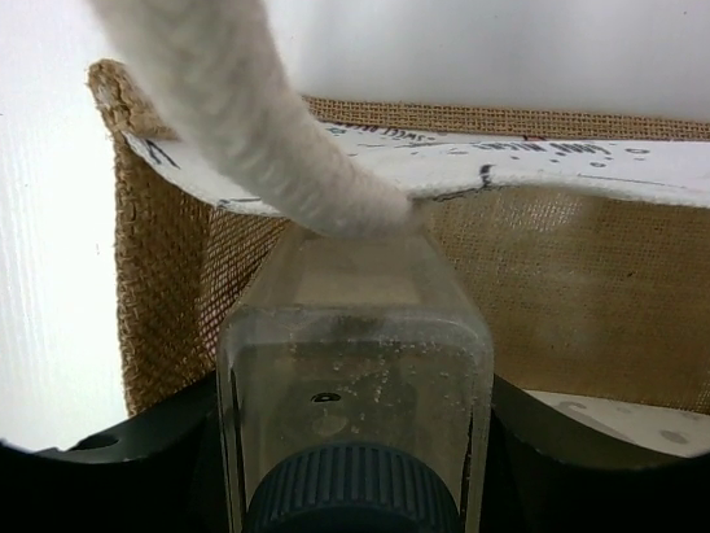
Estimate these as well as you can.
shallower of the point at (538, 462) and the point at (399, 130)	the point at (538, 462)
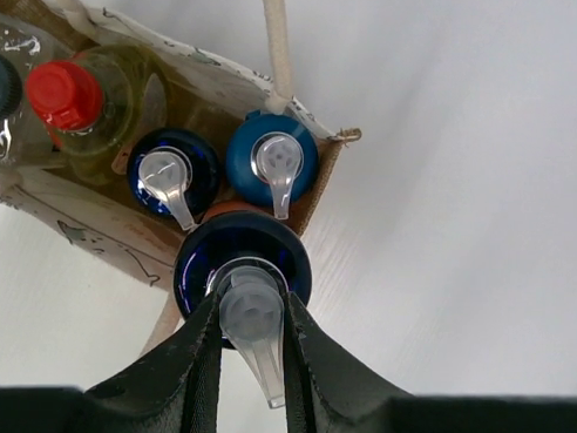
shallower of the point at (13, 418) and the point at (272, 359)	the point at (13, 418)
